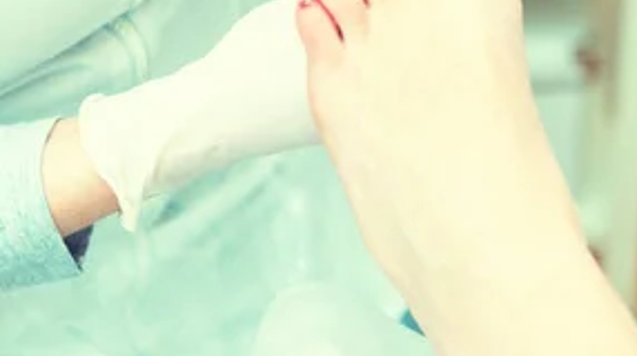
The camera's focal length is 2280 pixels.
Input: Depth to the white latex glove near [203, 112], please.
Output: approximately 1.138m
